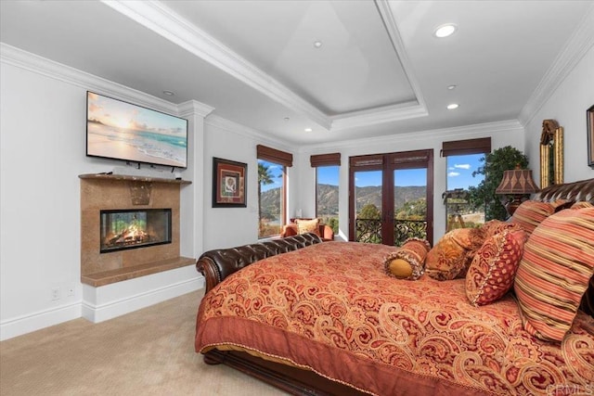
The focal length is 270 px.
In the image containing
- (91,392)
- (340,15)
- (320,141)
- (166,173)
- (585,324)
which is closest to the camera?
(585,324)

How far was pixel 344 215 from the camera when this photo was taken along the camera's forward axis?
589 centimetres

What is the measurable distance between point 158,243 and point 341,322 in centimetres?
307

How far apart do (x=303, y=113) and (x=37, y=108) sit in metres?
3.07

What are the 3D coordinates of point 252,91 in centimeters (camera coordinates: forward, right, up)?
(329, -54, 130)

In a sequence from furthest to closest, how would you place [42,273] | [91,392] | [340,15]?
[42,273] > [340,15] > [91,392]

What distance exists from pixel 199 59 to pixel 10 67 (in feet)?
5.60

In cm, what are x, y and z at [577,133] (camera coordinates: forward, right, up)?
(230, 238, 55)

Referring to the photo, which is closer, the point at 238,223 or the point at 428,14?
the point at 428,14

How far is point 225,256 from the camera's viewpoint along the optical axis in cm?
222

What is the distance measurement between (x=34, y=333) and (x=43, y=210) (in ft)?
3.82

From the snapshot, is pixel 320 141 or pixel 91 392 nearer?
pixel 91 392

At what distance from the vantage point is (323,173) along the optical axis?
627 centimetres

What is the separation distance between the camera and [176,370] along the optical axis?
6.40ft

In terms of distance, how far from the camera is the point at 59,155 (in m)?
2.82

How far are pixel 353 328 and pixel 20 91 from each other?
3.55 m

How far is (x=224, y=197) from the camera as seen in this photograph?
14.8ft

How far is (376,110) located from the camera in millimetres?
4500

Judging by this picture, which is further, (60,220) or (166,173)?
(166,173)

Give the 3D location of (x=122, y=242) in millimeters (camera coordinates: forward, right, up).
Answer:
(3303, -2130, -542)

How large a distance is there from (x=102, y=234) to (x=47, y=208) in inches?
22.6

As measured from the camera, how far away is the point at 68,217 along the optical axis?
2869 millimetres

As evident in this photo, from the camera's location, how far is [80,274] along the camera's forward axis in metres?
2.95
